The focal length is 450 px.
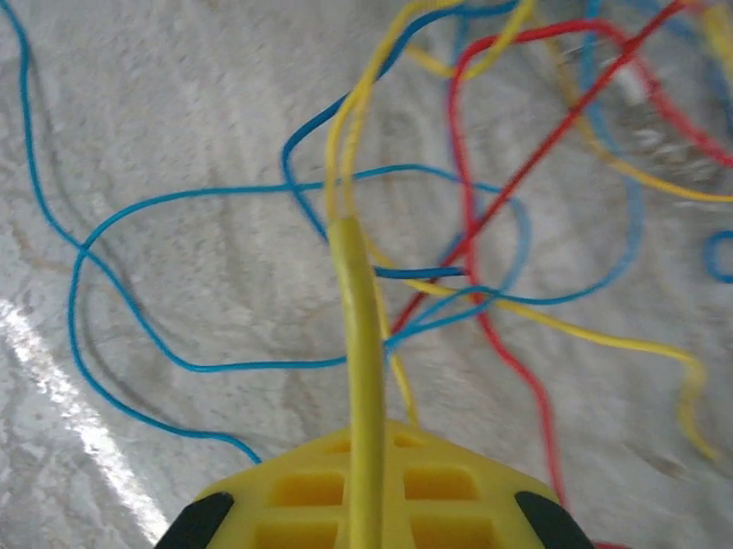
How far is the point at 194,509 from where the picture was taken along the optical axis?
6.1 centimetres

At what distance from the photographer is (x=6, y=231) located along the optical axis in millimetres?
133

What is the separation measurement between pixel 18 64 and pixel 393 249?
0.438 ft

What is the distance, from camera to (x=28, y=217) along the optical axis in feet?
0.441

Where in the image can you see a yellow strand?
(363, 344)

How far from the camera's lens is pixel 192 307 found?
13.9 centimetres

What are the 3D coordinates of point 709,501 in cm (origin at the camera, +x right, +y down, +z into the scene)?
(12.1, 8.1, 15.8)

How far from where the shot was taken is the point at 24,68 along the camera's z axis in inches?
5.55

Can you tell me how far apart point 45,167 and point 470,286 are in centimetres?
14.1

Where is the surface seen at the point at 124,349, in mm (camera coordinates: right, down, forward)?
(-73, 22, 134)

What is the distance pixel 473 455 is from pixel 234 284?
0.310 feet

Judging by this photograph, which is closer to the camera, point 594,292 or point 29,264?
point 29,264

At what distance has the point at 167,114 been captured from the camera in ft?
0.480

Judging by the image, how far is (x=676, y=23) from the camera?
188 mm

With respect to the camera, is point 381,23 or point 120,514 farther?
point 381,23

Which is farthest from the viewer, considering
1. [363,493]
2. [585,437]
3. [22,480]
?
[585,437]

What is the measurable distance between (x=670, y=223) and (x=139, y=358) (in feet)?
0.643

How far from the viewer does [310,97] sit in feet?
0.510
